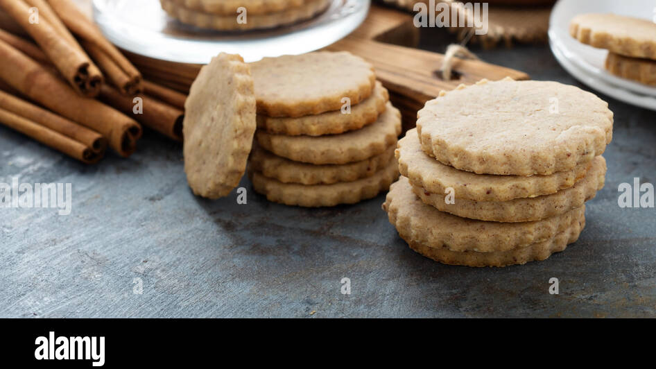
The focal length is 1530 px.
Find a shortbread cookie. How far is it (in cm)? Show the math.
Location: (467, 229)
Edges: (382, 208), (582, 218)
Size in pixels = sqrt((582 - 382)^2 + (218 - 208)^2) = 200 px
Physical size: about 6.1 cm
Distance = focal length * physical size / size in pixels = 1530 * 6.1 / 200 = 46.7 cm
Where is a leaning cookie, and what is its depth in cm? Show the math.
Location: (218, 125)
Edges: (209, 196), (227, 53)
Size in pixels = sqrt((227 - 209)^2 + (196 - 53)^2) = 144 px
Physical size: about 4.7 cm
Distance = focal length * physical size / size in pixels = 1530 * 4.7 / 144 = 49.9 cm
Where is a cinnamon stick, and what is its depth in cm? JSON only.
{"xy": [81, 23], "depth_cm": 56.7}
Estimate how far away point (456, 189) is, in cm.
46.1
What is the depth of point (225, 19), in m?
0.566
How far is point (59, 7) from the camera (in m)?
0.579
